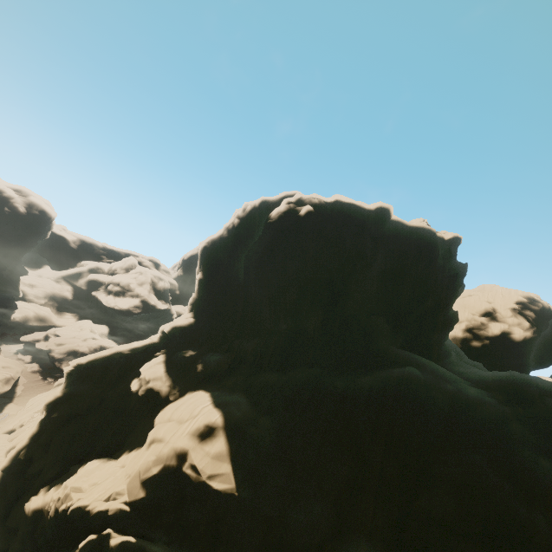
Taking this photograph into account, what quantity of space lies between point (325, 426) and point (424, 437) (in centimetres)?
816

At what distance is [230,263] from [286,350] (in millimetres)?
12649

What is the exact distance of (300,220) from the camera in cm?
3071

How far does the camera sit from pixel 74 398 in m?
28.2

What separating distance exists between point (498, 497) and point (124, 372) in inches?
1311

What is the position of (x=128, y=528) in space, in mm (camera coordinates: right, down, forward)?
(-10101, 17312, 19140)

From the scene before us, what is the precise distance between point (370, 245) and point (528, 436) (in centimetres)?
2188

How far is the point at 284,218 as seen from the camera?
30886 millimetres

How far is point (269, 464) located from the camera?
21667 mm

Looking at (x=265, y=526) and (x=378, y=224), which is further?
(x=378, y=224)

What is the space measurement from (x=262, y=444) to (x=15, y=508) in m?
23.8

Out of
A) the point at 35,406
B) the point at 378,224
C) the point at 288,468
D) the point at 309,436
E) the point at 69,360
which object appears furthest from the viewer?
the point at 69,360

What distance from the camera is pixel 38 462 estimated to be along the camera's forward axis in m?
25.2

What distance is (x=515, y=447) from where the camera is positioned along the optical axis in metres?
20.0

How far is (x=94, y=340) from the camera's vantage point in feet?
207

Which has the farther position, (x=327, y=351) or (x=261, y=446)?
(x=327, y=351)

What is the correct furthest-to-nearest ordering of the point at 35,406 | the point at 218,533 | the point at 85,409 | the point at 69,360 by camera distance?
the point at 69,360
the point at 35,406
the point at 85,409
the point at 218,533

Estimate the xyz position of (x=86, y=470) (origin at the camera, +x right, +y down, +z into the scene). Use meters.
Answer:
(-14.93, 15.34, 21.95)

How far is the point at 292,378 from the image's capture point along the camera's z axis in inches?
1133

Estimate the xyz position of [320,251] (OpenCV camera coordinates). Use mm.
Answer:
(4935, -2723, 30681)

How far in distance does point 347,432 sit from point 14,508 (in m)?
31.2

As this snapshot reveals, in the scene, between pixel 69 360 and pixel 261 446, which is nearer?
pixel 261 446

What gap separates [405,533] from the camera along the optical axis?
19.6 m
